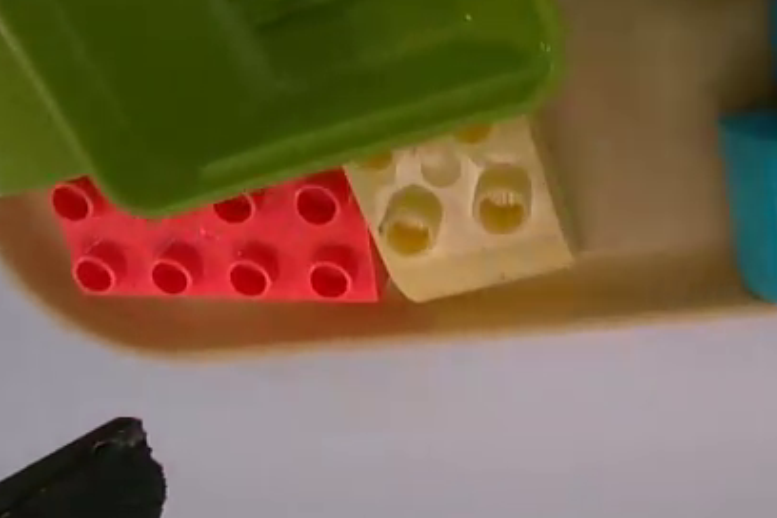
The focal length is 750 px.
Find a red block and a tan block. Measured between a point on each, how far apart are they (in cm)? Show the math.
Red block: at (218, 252), depth ~ 14.6 cm
Tan block: at (465, 208), depth ~ 12.8 cm
Offset in the image plane ~ 5.0 cm
Depth offset = 14.6 - 12.8 = 1.8 cm
Distance = sqrt(offset in the image plane**2 + depth offset**2) = sqrt(5.0**2 + 1.8**2) = 5.3 cm
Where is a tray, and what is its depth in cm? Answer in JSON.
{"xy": [633, 288], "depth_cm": 14.8}
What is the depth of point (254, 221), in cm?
14.1
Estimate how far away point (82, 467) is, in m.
0.078
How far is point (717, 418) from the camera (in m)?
0.167
